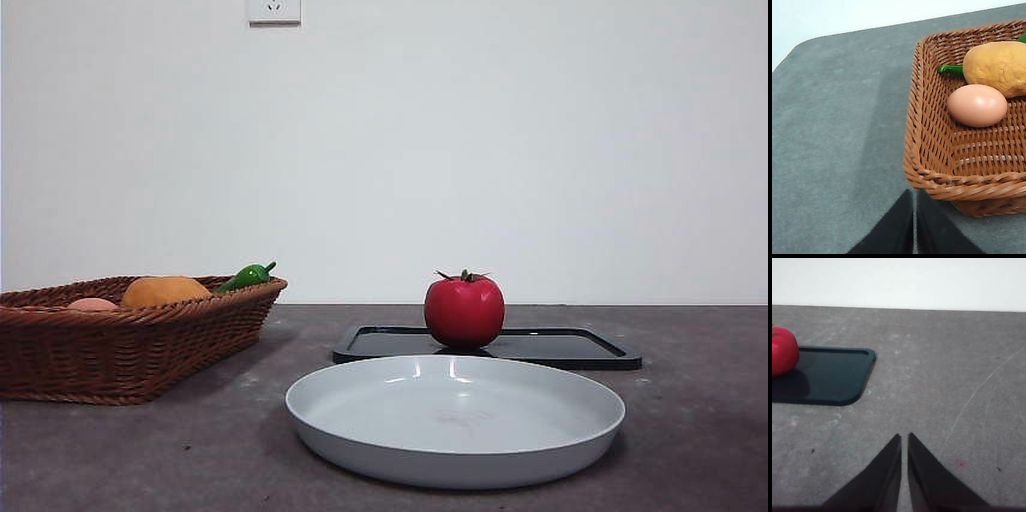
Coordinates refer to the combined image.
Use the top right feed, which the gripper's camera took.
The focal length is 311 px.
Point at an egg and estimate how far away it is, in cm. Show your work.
Pixel: (978, 105)
Edge pixels: (947, 106), (1007, 106)
Size in the image = 1007 - 947 = 60 px
True size ≈ 5.9 cm
Distance from the camera = focal length × true size / size in the image = 311 × 5.9 / 60 = 30.6 cm
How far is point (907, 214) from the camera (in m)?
0.100
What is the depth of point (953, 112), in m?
0.315
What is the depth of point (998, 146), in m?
0.295
